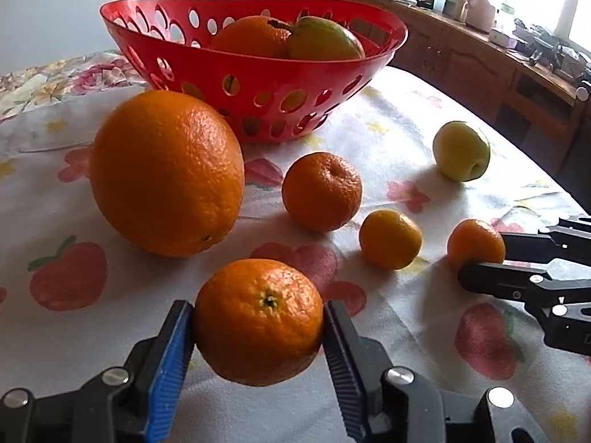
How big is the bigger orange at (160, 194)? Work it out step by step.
Real span ≈ 7.4 cm
Opposite edges: (144, 249), (190, 96)
Span in the image = √((190 - 144)² + (249 - 96)²) = 160 px
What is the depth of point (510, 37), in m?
0.976
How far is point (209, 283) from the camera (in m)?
0.111
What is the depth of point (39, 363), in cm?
12.8
